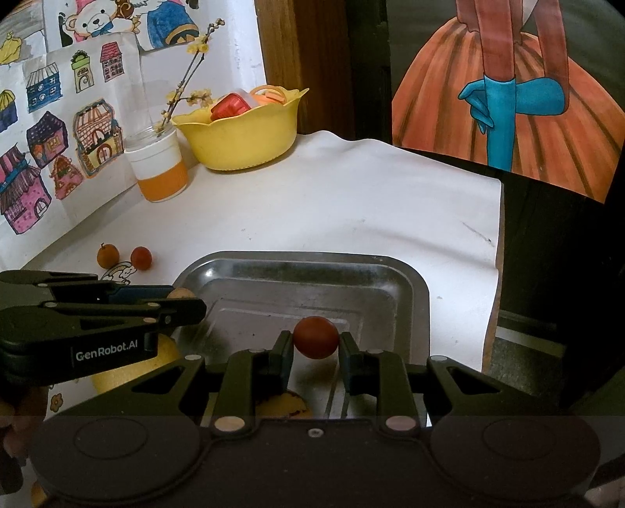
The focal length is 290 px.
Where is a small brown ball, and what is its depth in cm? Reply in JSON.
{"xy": [315, 335], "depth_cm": 14.2}
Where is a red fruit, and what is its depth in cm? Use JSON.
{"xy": [141, 256], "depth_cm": 26.5}
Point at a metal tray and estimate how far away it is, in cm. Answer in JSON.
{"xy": [257, 295], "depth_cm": 22.8}
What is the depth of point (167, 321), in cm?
15.8
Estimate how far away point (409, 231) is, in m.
0.277
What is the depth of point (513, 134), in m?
0.492
